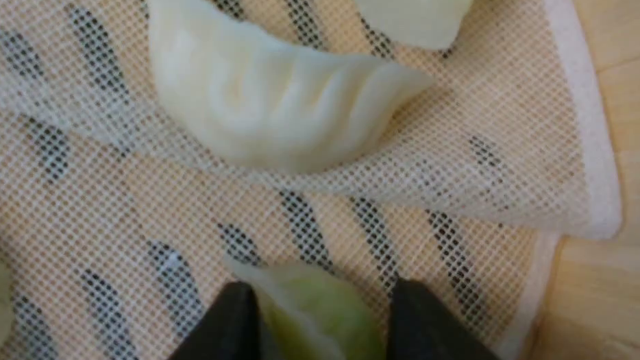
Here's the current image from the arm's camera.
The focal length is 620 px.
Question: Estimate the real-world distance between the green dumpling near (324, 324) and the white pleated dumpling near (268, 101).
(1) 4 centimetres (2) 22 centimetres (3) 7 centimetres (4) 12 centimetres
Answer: (1)

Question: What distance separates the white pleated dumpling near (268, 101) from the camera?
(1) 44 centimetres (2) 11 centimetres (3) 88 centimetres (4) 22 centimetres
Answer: (2)

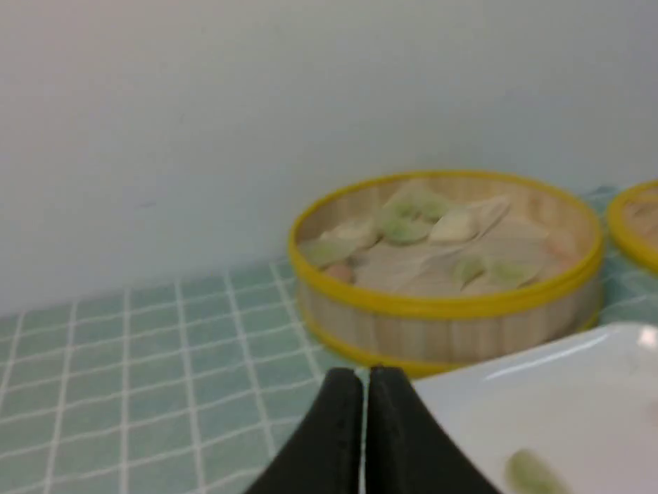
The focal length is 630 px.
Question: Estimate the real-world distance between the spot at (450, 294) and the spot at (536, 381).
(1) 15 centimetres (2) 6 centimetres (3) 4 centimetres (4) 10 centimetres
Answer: (4)

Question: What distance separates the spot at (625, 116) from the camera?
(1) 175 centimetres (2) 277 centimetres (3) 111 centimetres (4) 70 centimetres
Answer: (4)

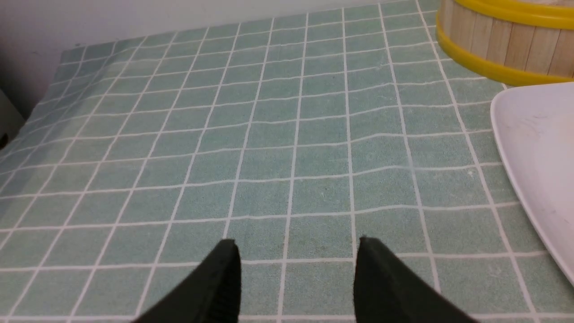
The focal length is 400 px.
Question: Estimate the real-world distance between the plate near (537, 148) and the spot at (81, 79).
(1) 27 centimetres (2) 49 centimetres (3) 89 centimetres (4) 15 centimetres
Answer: (2)

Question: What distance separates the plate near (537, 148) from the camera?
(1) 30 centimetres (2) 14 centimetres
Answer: (1)

